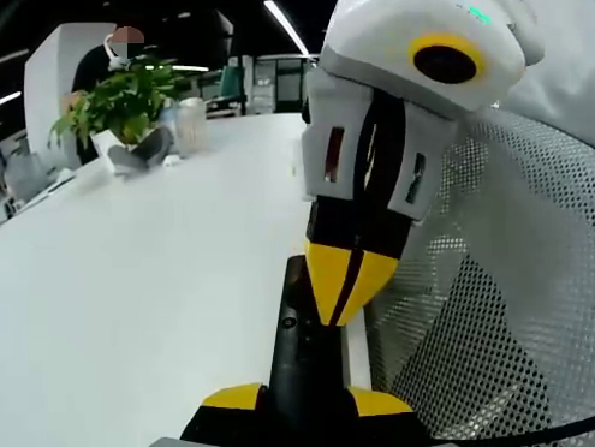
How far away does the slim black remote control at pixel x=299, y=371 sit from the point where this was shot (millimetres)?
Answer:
108 mm
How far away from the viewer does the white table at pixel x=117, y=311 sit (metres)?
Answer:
0.161 m
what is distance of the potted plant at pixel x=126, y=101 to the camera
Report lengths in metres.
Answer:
0.459 m
